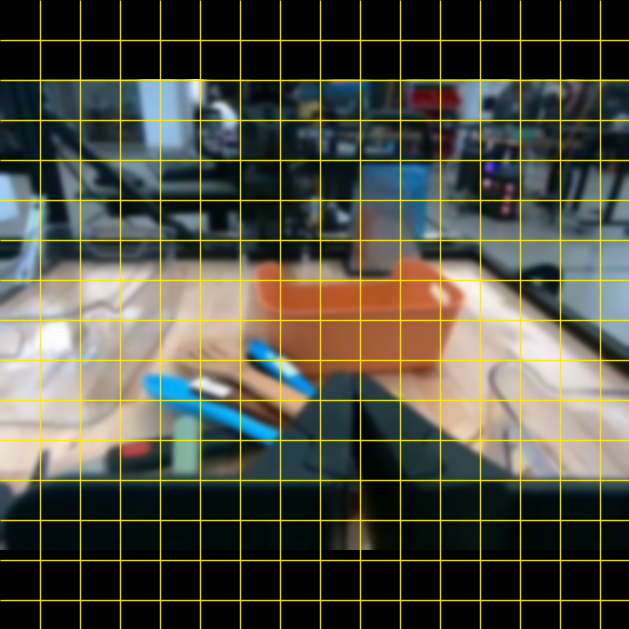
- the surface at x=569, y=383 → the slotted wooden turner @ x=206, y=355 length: 367 mm
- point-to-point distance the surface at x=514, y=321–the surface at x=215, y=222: 734 mm
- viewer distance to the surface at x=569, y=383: 433 mm
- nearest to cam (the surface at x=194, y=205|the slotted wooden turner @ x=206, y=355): The slotted wooden turner @ x=206, y=355
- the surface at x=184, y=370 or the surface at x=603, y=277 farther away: The surface at x=603, y=277
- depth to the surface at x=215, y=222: 1040 mm
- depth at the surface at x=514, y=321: 556 mm
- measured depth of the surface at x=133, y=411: 368 mm
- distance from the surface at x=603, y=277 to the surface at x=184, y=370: 3535 mm
